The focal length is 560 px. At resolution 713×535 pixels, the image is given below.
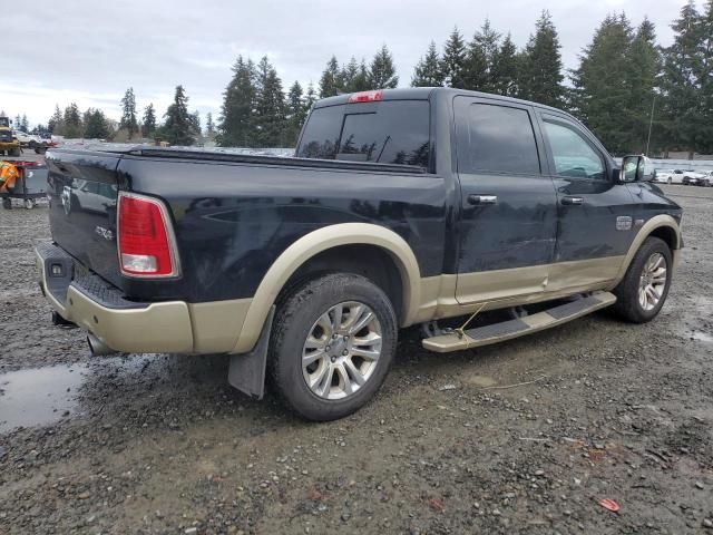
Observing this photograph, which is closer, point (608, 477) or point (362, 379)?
point (608, 477)

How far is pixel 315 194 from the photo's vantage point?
118 inches

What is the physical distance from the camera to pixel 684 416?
3518 millimetres

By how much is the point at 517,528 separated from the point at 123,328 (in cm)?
198

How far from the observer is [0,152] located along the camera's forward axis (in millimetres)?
38312

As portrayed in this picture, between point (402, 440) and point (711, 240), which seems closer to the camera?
point (402, 440)

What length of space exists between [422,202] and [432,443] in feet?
4.65

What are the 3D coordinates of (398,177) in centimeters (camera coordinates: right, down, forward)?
(25, -54, 339)

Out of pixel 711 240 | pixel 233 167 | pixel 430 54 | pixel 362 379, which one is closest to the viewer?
pixel 233 167

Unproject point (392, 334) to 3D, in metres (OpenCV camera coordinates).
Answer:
(0.22, 0.41, 3.43)

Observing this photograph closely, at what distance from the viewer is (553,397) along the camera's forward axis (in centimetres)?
372

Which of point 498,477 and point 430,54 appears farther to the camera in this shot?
point 430,54

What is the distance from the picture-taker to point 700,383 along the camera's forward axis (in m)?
4.03

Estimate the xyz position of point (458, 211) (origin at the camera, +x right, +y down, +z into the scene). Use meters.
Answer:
(0.66, -0.36, 3.64)

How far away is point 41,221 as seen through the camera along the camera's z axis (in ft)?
36.5

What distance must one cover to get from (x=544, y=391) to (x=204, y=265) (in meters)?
2.44

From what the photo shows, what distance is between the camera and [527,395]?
12.3 feet

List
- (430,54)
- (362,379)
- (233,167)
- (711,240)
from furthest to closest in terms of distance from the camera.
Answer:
(430,54), (711,240), (362,379), (233,167)

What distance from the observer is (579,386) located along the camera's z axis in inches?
154

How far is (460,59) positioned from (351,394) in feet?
220

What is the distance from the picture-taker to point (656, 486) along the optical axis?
2.76m

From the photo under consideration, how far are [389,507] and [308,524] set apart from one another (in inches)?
14.9

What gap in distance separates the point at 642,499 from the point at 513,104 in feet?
9.18
